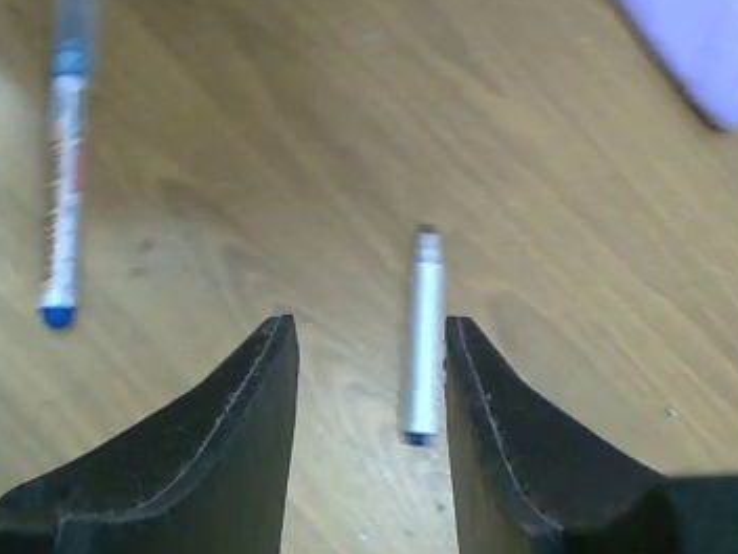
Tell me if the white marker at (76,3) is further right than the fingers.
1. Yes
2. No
2.

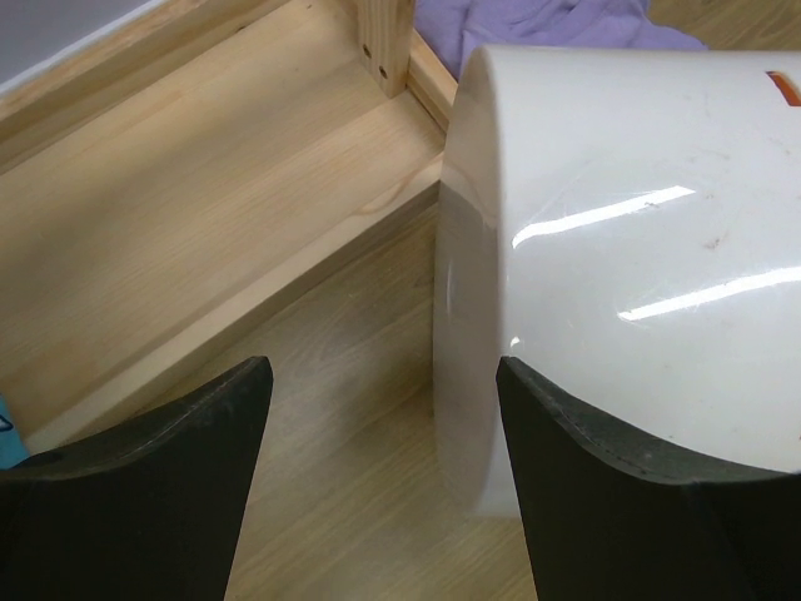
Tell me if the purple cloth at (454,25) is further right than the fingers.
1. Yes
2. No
1.

